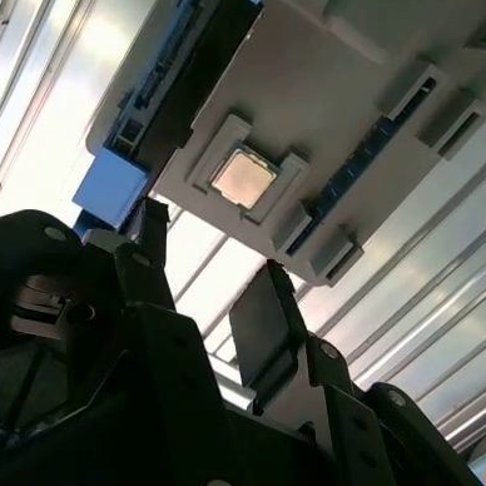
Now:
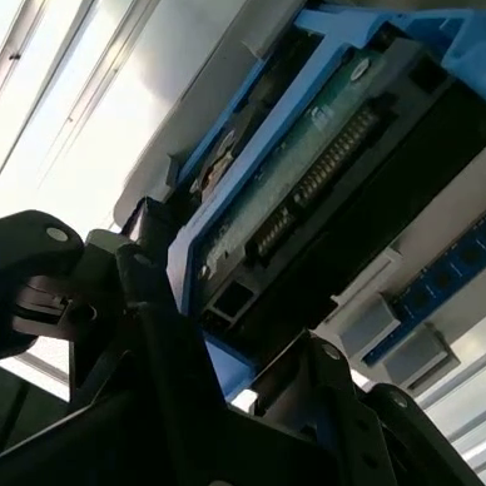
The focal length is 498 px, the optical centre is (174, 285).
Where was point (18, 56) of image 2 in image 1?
[7, 22]
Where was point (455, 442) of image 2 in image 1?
[383, 337]
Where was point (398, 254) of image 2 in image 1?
[306, 163]
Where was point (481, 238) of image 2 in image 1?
[368, 146]
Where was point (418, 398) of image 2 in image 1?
[347, 297]
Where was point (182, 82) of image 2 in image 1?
[129, 35]
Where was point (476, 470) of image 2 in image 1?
[405, 362]
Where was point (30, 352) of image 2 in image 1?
hidden
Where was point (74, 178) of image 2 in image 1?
[54, 117]
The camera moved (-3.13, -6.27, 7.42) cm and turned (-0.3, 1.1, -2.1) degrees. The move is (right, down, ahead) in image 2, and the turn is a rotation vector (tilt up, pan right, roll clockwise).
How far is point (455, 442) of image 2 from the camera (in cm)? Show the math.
In image 1: (383, 337)
Lens distortion: small
Corrected for the turn = (383, 337) rotated by (0.3, -1.1, 2.1) degrees = (370, 341)
Disparity in y = 341 - 442 = -101 px
Pixels from centre = 341 - 285 = 56 px
Depth = (focal length × move down - pixels from centre × move ahead) / disparity = (498 × (-6.27) - 56 × 7.42) / (-101) = (-3122.46 - 415.52) / (-101) = -3537.98 / (-101) = 35.0 cm
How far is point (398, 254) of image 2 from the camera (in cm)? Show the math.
In image 1: (306, 163)
Lens distortion: small
Corrected for the turn = (306, 163) rotated by (0.3, -1.1, 2.1) degrees = (300, 166)
Disparity in x = 300 - 398 = -98 px
Pixels from centre = 300 - 174 = 126 px
Depth = (focal length × move right - pixels from centre × move ahead) / disparity = (498 × (-3.13) - 126 × 7.42) / (-98) = (-1558.74 - 934.92) / (-98) = -2493.66 / (-98) = 25.4 cm
